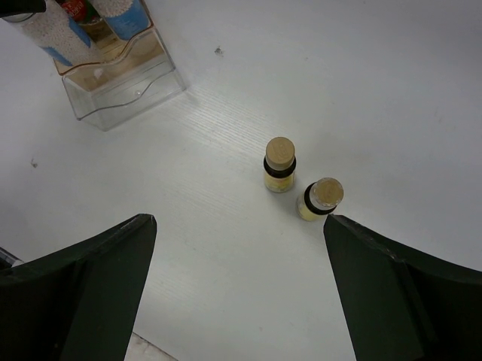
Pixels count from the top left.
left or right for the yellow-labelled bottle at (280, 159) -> right
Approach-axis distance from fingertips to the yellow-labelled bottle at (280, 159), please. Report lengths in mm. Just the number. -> 118
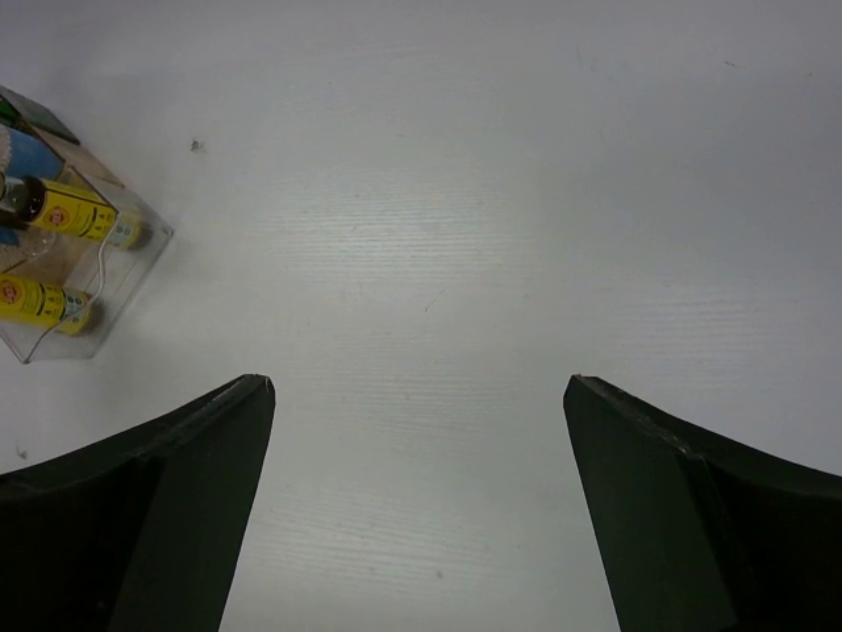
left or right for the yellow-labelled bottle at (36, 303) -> left
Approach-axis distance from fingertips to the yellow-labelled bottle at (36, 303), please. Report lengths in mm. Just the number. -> 201
